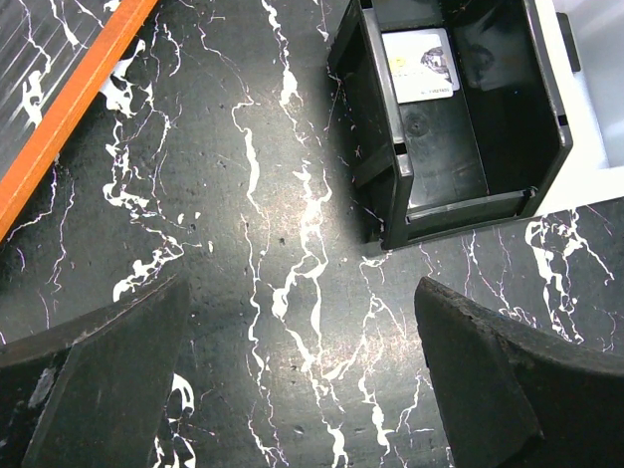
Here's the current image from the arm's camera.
- Is it point (x=562, y=273) or point (x=21, y=213) that's closer to the camera?
- Point (x=21, y=213), I think.
- Which sits further from the lens, point (x=382, y=213) or point (x=140, y=454)?
- My answer is point (x=382, y=213).
- How long would a straight line from the white printed card seen at (x=424, y=65) to point (x=21, y=213) be? Answer in metres.
- About 0.32 meters.
- Which one's nearer, the white printed card seen at (x=424, y=65) or point (x=453, y=334)?
- Looks like point (x=453, y=334).
- Give the 3D distance separating point (x=382, y=213) and point (x=562, y=273). Answer in metres.
- Roughly 0.17 meters in a straight line.
- Work out how far point (x=525, y=241) is from point (x=140, y=454). Answer in metres.
- It comes to 0.31 meters.
